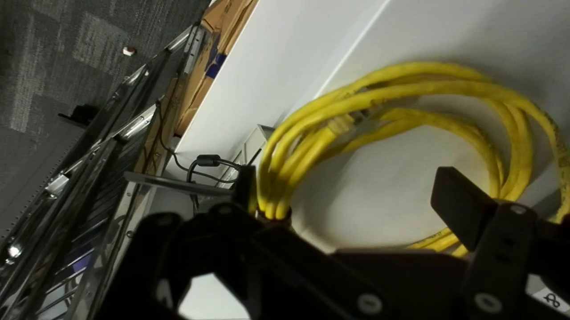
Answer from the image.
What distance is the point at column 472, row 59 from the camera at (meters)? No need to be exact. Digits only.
0.17
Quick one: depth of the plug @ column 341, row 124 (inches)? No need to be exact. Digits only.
6
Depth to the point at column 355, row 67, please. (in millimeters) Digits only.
163
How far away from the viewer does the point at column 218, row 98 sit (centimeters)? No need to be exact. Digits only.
51
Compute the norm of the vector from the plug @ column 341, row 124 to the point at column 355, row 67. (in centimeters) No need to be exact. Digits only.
3
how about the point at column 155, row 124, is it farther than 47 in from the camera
No.
